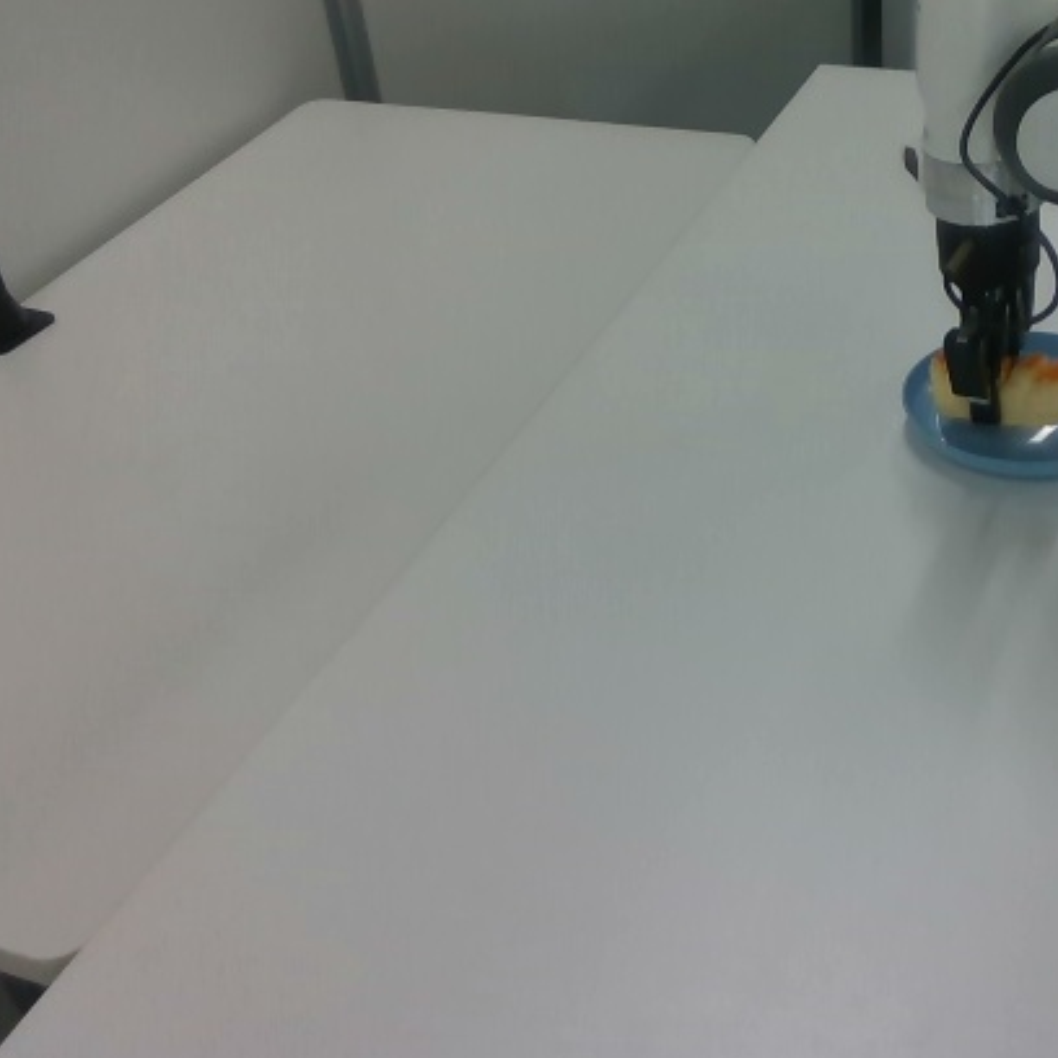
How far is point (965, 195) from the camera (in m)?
1.10
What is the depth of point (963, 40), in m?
1.03
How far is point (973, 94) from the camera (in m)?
1.05
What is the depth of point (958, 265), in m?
1.14
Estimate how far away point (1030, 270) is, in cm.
114.6
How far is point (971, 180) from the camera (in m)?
1.09
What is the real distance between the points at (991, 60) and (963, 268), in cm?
16.1
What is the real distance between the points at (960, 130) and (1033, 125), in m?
0.12
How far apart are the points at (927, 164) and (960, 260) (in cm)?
7.4
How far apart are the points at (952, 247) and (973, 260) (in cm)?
1.8
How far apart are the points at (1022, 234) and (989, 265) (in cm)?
3.2
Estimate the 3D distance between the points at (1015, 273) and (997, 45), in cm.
17.4
